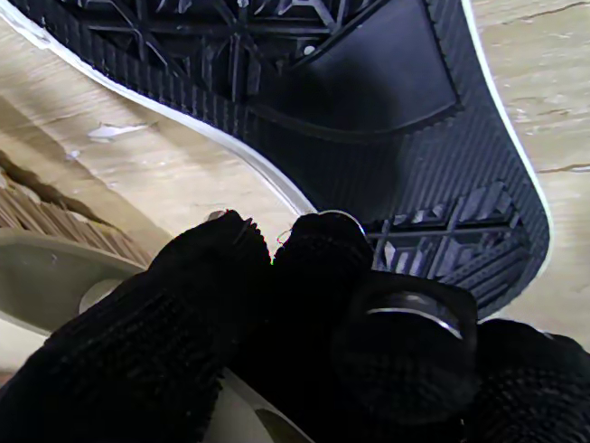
### Distance between the point at 176,202 and the point at 475,195 please
I need it in cm.
about 17.2 cm

### Camera distance of the point at 105,127 (cm)?
about 22.6 cm

### I'd like the distance from the camera to the point at 536,58. I need it in cm.
about 16.9 cm

### Is it the case that the point at 475,195 is closer to the camera than the point at 42,73? (yes/no)
yes

### What is the distance between the point at 550,138 and the point at 51,89, measured point to point (cm)?
about 20.4 cm

### How far is the point at 176,202 beyond the point at 51,89 as seen from the camera (cm)?
about 6.3 cm

